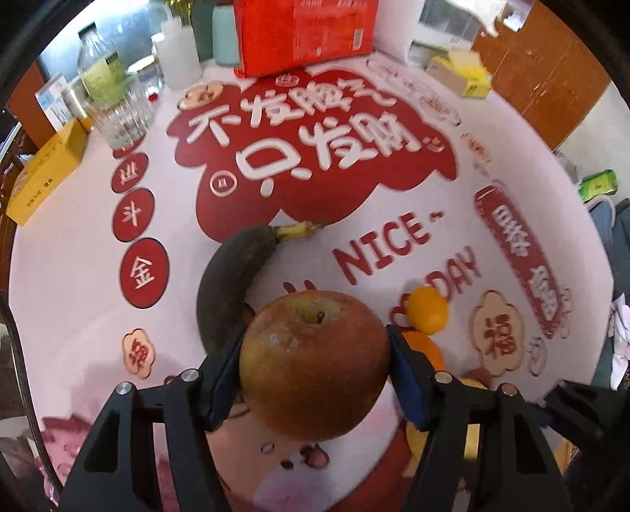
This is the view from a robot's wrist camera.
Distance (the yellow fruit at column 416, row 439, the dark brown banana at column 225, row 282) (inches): 7
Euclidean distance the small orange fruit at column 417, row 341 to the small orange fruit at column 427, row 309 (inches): 1
